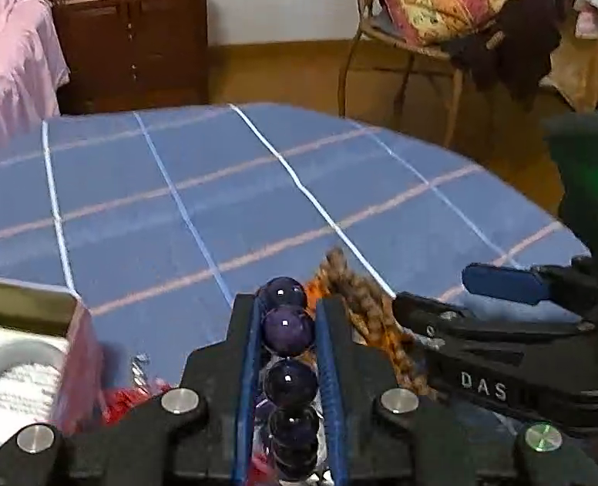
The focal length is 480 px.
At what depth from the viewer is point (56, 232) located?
30.6 centimetres

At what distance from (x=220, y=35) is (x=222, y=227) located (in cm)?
184.8

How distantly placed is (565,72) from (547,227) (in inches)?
78.96

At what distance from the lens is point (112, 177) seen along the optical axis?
0.354 meters

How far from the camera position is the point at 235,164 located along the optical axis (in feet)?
1.244

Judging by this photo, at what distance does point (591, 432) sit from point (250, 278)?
218 mm

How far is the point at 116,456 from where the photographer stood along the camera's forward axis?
2.58 inches

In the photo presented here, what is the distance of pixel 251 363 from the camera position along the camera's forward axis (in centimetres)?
9.6

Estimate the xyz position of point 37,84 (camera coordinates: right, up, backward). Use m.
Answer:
(-0.700, 0.407, -1.078)

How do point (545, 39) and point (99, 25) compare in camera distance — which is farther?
point (99, 25)

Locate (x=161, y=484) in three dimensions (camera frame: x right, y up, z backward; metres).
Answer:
(-0.019, -0.036, -0.061)

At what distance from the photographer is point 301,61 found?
2047 millimetres

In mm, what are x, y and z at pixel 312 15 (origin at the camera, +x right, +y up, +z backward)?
(67, 1027, -1988)

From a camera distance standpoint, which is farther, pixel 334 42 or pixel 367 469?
pixel 334 42

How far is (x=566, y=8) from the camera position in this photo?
43.11 inches

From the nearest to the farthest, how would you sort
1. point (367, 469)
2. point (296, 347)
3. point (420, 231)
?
point (367, 469), point (296, 347), point (420, 231)

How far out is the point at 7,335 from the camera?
0.236m

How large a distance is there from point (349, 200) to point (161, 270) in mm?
148

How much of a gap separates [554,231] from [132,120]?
38.1cm

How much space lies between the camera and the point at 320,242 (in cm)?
32.4

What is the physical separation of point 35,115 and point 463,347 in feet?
3.859

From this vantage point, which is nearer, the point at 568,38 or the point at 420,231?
the point at 420,231

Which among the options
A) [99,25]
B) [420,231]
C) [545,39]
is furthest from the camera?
[99,25]
